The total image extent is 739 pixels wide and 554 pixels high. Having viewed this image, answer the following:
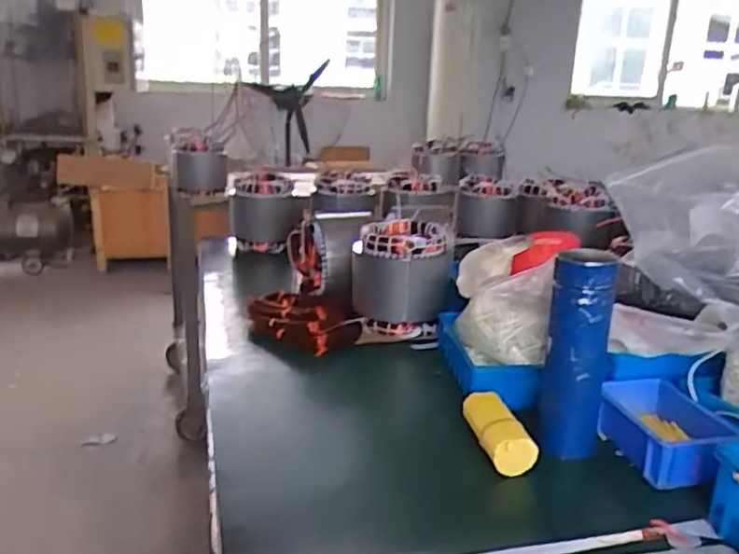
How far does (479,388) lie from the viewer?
0.772 meters

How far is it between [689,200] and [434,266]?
0.375m

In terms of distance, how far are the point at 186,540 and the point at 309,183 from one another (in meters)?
1.089

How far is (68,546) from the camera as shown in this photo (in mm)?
1926

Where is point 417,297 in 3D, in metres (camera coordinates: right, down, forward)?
(0.078, 0.033, 1.037)

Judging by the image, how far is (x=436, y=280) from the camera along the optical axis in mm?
1022

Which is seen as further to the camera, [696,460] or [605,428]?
[605,428]

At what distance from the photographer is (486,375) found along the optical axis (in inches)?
30.24

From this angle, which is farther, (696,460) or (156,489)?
(156,489)

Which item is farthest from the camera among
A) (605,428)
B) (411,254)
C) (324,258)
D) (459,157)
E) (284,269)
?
(459,157)

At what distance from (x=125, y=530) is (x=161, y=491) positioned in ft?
0.535

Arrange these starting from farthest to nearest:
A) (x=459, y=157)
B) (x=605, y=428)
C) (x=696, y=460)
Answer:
(x=459, y=157) > (x=605, y=428) > (x=696, y=460)

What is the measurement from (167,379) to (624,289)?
86.26 inches

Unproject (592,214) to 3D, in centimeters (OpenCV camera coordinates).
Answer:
(55.4, -15.4, 158.2)

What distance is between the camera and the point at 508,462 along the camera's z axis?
2.118 feet

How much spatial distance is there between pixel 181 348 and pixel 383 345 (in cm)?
170.4

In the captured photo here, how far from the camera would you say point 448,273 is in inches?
40.35

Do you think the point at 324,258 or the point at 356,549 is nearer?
the point at 356,549

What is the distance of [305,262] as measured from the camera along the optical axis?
44.53 inches

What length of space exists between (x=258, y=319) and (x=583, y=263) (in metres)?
0.563

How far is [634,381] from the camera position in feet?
2.504

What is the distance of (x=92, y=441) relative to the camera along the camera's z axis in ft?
6.840

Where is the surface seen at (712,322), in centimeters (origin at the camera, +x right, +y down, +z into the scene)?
(40.3, 5.3, 75.0)
